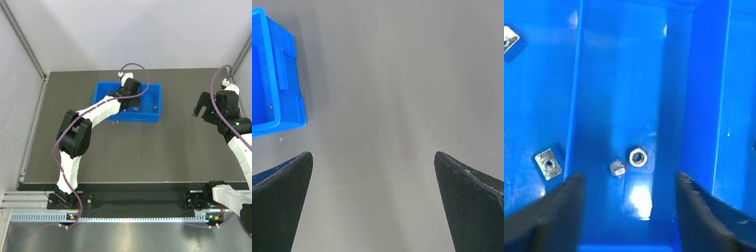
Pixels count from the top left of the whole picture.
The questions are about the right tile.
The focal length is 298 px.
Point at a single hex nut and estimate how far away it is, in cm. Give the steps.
Pixel: (637, 157)
Endpoints: (638, 147), (638, 167)
Apparent size = 167 - 147 = 20 px
Physical size ≈ 1.4 cm
Distance = focal length × physical size / apparent size = 298 × 1.4 / 20 = 20.9 cm
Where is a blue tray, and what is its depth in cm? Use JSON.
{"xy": [707, 73], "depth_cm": 18.8}
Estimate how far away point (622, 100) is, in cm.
21.5
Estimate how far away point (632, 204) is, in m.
0.222
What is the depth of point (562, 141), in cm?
21.0
